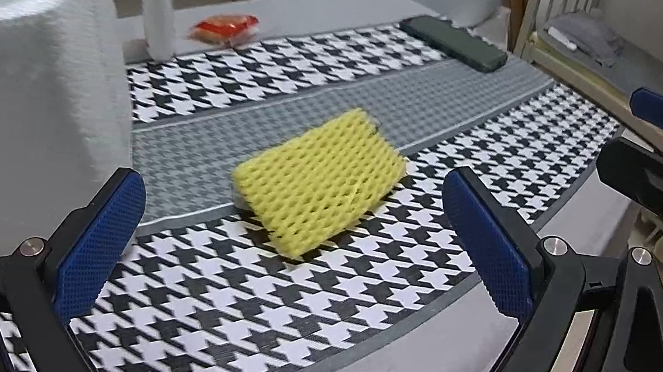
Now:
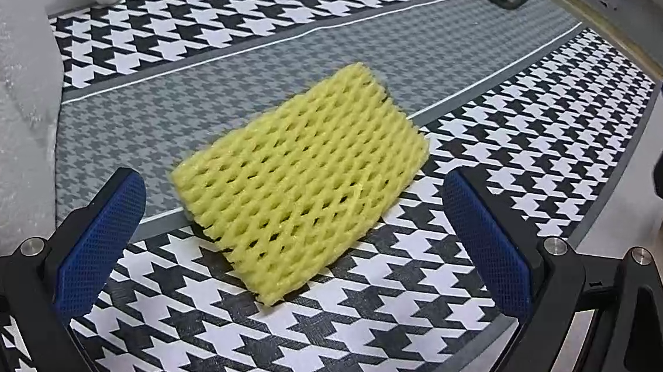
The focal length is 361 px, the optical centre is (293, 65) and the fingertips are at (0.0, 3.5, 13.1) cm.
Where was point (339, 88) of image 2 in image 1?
[344, 124]
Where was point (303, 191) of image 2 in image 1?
[317, 186]
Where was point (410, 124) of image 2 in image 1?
[394, 151]
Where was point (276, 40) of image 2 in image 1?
[298, 97]
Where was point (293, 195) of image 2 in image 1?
[311, 188]
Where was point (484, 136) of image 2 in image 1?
[452, 164]
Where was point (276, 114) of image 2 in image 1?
[302, 138]
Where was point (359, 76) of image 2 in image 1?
[358, 117]
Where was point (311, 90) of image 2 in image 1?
[324, 125]
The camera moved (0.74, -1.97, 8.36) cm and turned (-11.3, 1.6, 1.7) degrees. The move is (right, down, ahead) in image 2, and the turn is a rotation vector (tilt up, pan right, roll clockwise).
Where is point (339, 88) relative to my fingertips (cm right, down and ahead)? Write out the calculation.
In image 1: (344, 124)
Lens distortion: small
Without the rotation = (344, 124) rotated by (11.3, -1.6, -1.7) degrees = (334, 51)
Parallax in y = 51 − 88 = -37 px
Pixels from centre = 51 − 65 = -14 px
Depth = (focal length × move down − pixels from centre × move ahead) / parallax = (361 × (-1.97) − (-14) × 8.36) / (-37) = (-711.17 − (-117.04)) / (-37) = -594.13 / (-37) = 16.1 cm
Right of the camera = (x − centre x) × depth / focal length = (339 − 293) × 16.1 / 361 = 2.1 cm
Down from the camera = (y − centre y) × depth / focal length = (88 − 65) × 16.1 / 361 = 1.0 cm
From the fingertips = (right, down, depth) − fingertips = (2.1, 1.0, 16.1) − (0.0, 3.5, 13.1) = (2.1, -2.5, 3.0) cm
Between the fingers? no
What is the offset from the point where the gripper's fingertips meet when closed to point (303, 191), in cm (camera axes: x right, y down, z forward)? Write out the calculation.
In image 1: (317, 186)
Lens distortion: small
Without the rotation = (317, 186) rotated by (11.3, -1.6, -1.7) degrees = (308, 110)
Parallax in y = 110 − 191 = -81 px
Pixels from centre = 110 − 65 = 45 px
Depth = (focal length × move down − pixels from centre × move ahead) / parallax = (361 × (-1.97) − 45 × 8.36) / (-81) = (-711.17 − 376.2) / (-81) = -1087.37 / (-81) = 13.4 cm
Right of the camera ≈ 0.4 cm
Down from the camera ≈ 4.9 cm
From the fingertips = (right, down, depth) − fingertips = (0.4, 4.9, 13.4) − (0.0, 3.5, 13.1) = (0.4, 1.4, 0.3) cm
Between the fingers? maybe
